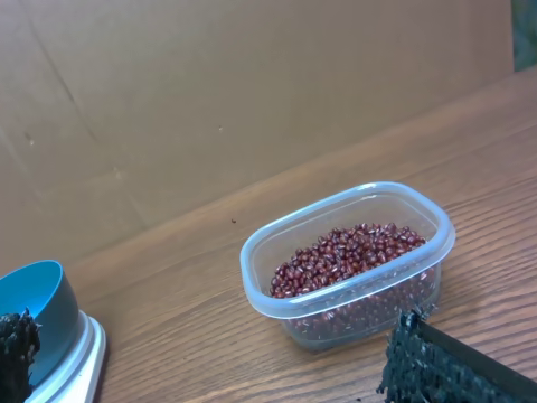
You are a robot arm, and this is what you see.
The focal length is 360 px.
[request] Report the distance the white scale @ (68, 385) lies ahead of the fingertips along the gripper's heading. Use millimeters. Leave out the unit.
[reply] 167
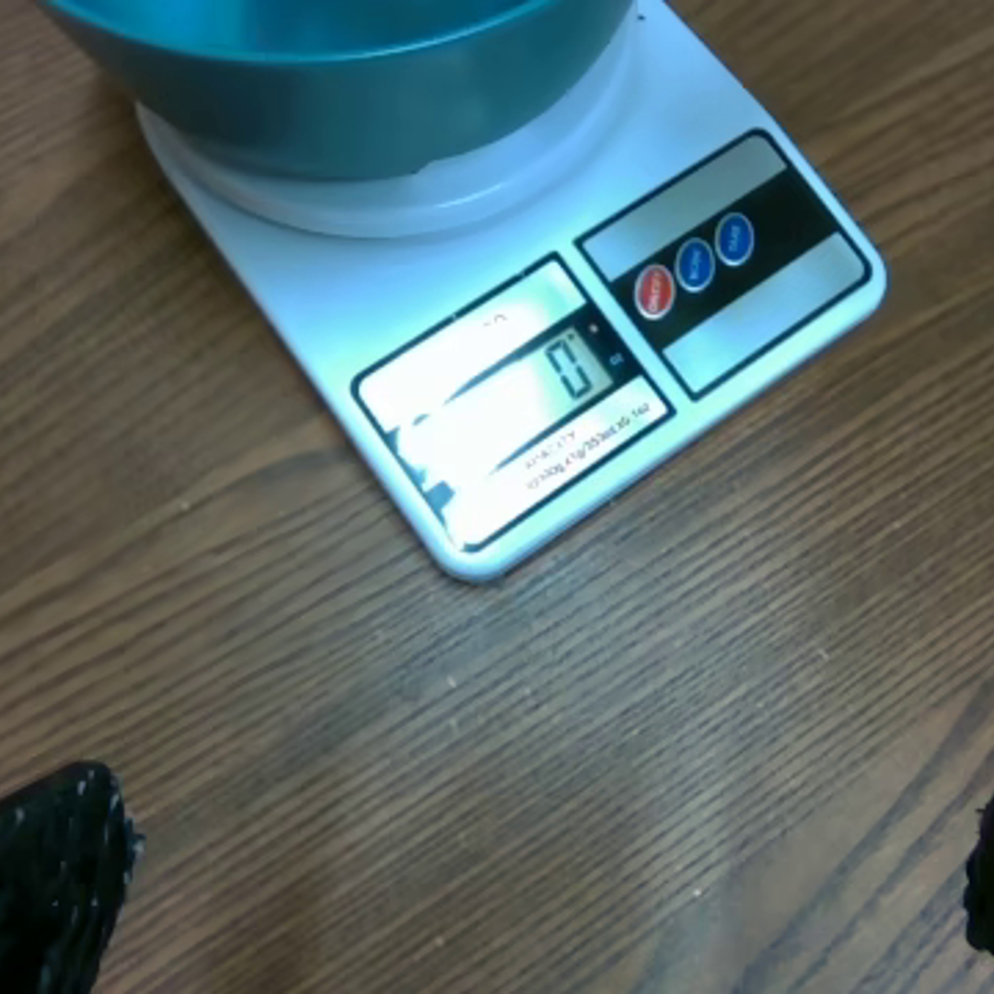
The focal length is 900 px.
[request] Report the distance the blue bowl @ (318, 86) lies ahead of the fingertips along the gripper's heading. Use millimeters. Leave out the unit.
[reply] 118
